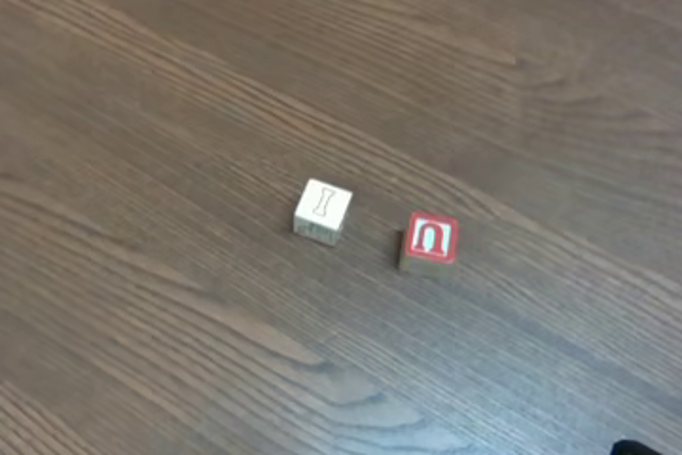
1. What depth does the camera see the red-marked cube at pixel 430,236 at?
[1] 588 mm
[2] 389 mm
[2] 389 mm
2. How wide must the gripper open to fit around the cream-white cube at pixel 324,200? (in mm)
32 mm
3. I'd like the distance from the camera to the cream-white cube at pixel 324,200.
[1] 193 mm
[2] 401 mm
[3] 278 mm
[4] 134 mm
[2] 401 mm
